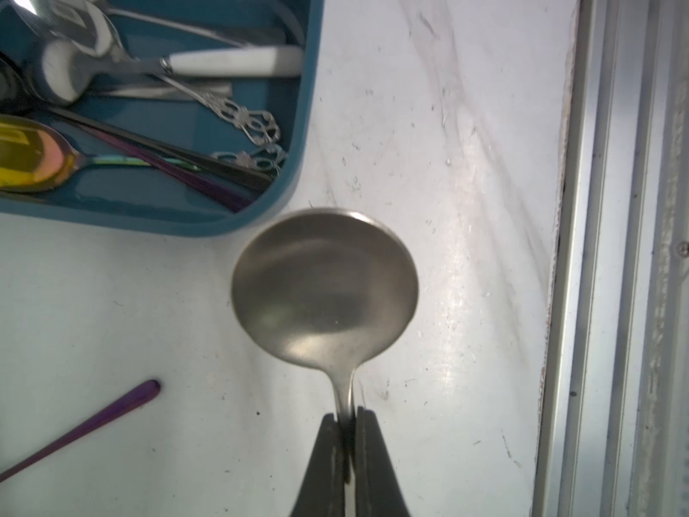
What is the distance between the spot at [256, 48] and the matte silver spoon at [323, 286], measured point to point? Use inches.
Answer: About 5.9 in, straight-line.
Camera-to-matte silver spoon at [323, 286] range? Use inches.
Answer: About 3.9 in.
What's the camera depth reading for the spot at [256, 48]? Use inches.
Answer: About 6.7 in from the camera.
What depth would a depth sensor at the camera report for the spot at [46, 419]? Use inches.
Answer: That's 7.1 in.
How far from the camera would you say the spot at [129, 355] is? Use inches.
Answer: I'd estimate 7.2 in.
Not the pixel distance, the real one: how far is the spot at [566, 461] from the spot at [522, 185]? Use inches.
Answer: I'd say 7.1 in.
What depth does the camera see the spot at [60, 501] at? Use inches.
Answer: I'd say 7.2 in.
